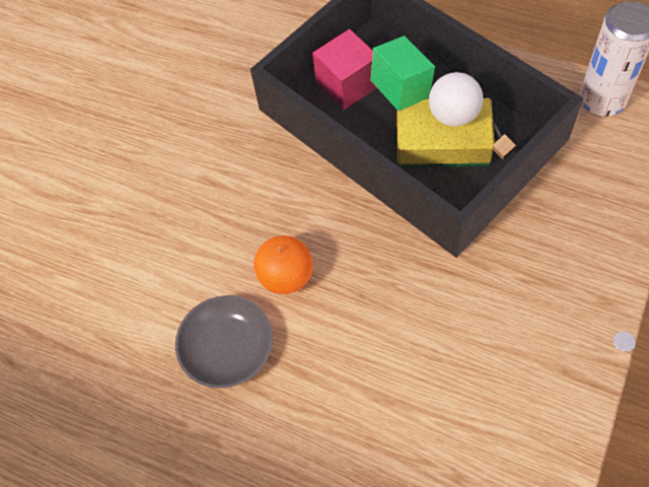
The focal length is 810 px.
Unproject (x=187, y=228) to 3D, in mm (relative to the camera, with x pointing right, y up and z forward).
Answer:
(-153, 16, 901)

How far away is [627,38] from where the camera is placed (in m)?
0.817

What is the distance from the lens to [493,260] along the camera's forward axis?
85.8 centimetres

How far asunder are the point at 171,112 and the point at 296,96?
0.596 feet

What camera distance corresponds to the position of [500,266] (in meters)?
0.854

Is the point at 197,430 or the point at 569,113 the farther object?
the point at 569,113

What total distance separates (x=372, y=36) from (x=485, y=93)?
16.1 centimetres

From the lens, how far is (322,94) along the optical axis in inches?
38.20

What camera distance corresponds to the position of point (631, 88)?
89.4 cm

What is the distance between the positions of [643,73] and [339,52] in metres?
1.227

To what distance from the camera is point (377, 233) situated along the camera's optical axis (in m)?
0.882

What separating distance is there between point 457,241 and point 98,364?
39.0 centimetres

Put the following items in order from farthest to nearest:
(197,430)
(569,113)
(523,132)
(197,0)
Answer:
(197,0)
(523,132)
(569,113)
(197,430)

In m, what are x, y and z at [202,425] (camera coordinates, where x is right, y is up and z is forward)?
(-0.120, -0.179, 0.796)

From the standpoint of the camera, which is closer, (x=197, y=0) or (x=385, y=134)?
(x=385, y=134)

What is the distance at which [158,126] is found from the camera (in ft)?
3.179

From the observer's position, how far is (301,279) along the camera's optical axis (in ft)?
2.698
